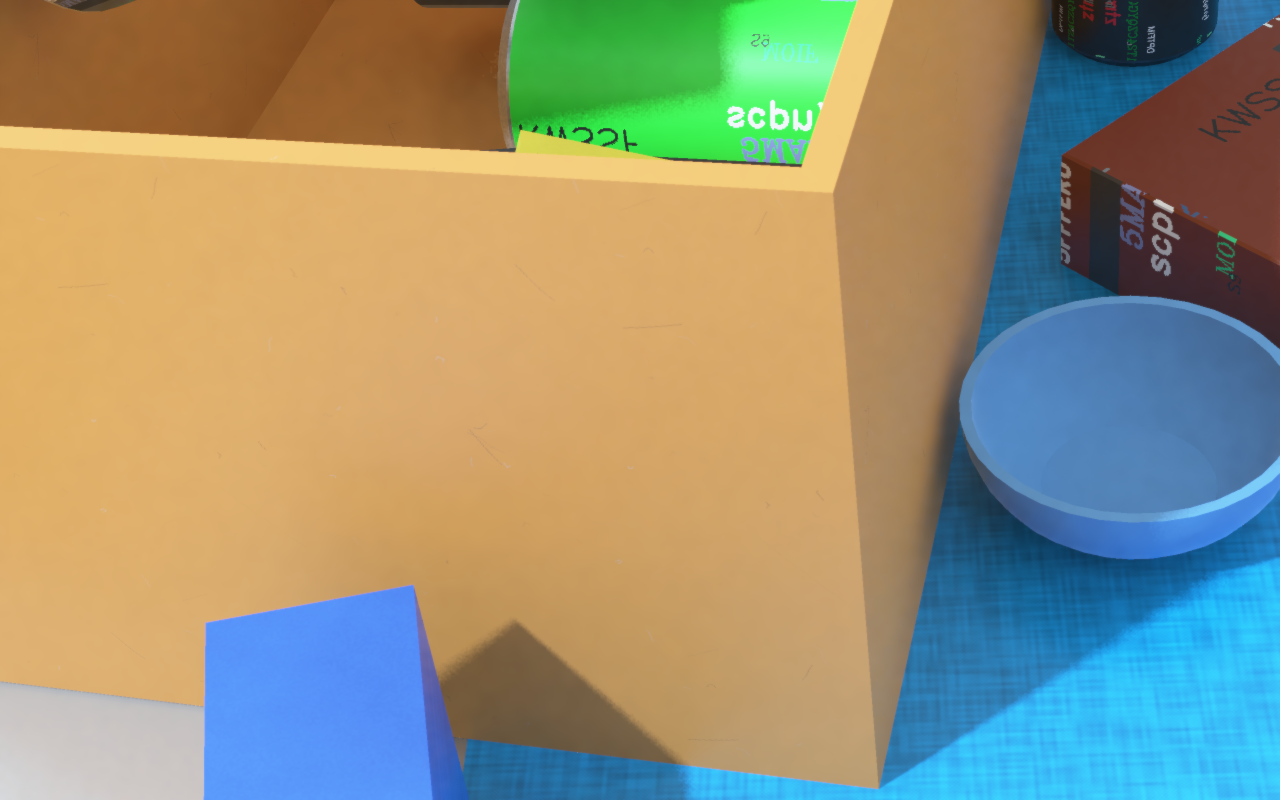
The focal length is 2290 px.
**Question:** So how far away from us is the bowl @ <1127, 424> in this picture, in inches?
**Answer:** Roughly 23.8 inches.

**Question:** So how far away from us is the spot at pixel <1008, 107> in this picture, in inches?
**Answer:** Roughly 26.4 inches.

**Question:** So how far away from us is the spot at pixel <538, 148> in this picture, in inches?
**Answer:** Roughly 22.6 inches.

**Question:** So how far away from us is the spot at pixel <1040, 331> in this picture, in inches?
**Answer:** Roughly 23.6 inches.

**Question:** So how far away from us is the spot at pixel <65, 546> in this picture, in inches?
**Answer:** Roughly 21.4 inches.

